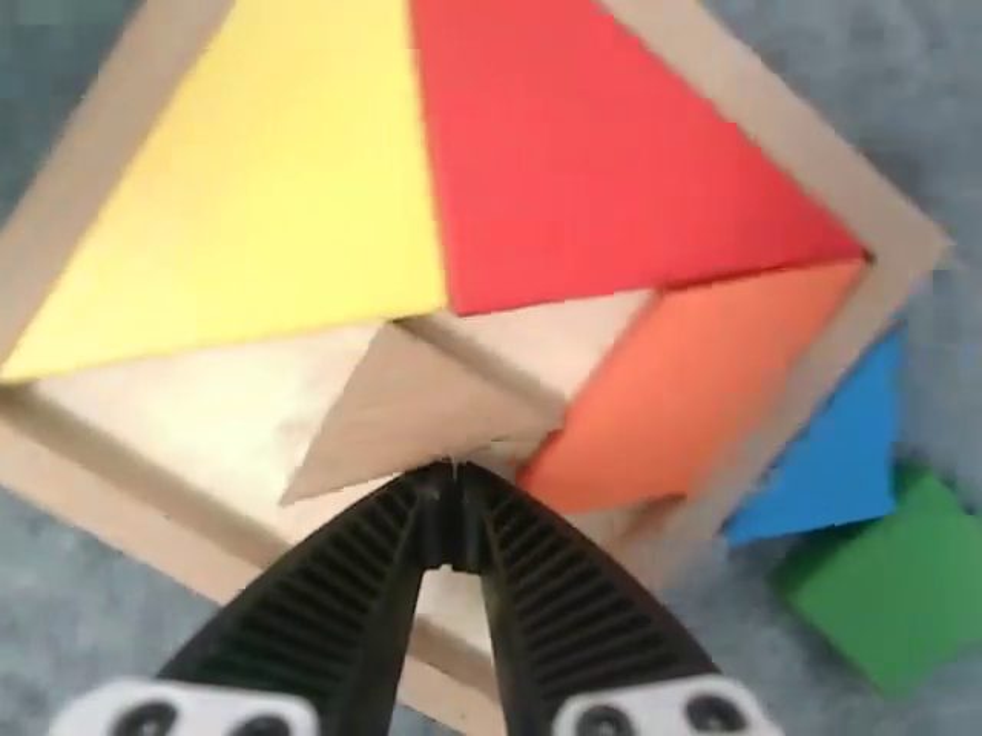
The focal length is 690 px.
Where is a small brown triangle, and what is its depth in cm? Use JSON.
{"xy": [415, 405], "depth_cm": 10.7}
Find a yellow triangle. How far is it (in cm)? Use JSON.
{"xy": [267, 213], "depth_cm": 10.0}
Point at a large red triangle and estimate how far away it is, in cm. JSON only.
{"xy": [588, 177], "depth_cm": 10.3}
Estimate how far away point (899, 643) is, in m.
0.133
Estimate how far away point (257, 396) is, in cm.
11.3
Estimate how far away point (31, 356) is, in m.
0.100
